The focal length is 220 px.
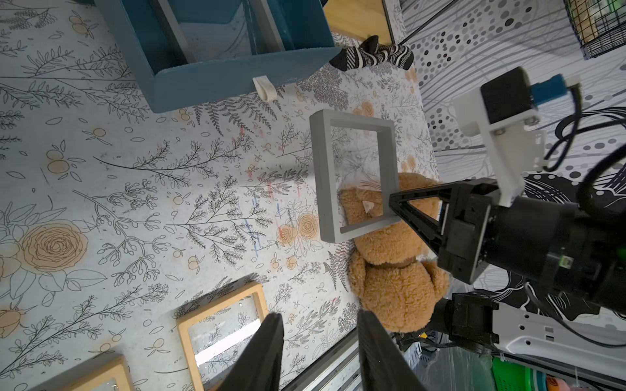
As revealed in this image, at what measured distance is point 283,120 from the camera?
34.7 cm

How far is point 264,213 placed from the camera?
306 mm

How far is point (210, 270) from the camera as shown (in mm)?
257

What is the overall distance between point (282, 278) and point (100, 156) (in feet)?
0.781

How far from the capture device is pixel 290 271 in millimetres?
320

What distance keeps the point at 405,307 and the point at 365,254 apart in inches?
3.70

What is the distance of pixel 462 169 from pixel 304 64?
25.47 inches

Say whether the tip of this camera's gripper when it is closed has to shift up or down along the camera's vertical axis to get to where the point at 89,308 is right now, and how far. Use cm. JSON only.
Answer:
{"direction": "down", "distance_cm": 4.3}

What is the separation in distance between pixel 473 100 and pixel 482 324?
39.0 centimetres

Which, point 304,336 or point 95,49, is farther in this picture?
point 304,336

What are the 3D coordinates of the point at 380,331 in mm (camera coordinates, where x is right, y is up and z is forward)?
(23, -46, 79)

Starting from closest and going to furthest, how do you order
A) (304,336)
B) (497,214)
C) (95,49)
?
(497,214), (95,49), (304,336)

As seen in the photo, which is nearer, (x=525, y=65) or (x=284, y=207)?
(x=284, y=207)

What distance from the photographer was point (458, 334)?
1.349 ft

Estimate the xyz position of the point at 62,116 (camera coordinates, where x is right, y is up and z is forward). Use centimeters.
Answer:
(-23.4, 6.9, 20.0)

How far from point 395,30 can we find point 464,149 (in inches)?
15.13

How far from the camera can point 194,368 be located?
0.730 ft

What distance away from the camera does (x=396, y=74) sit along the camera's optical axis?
0.587 m

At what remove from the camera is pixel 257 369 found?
0.206 feet

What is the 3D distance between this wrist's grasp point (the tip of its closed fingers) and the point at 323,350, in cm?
29.5

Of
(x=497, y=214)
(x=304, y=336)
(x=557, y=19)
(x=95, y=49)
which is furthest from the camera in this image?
(x=557, y=19)

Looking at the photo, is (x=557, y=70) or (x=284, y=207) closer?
(x=284, y=207)

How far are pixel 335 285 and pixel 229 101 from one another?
0.309 m

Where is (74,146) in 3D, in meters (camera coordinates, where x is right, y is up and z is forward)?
(-0.225, 0.043, 0.203)

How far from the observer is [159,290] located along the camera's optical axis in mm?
226

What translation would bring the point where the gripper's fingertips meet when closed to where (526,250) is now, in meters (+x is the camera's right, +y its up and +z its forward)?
(0.158, 0.012, 0.070)

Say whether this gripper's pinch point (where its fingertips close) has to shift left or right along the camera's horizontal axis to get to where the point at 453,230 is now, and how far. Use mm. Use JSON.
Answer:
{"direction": "right", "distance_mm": 117}
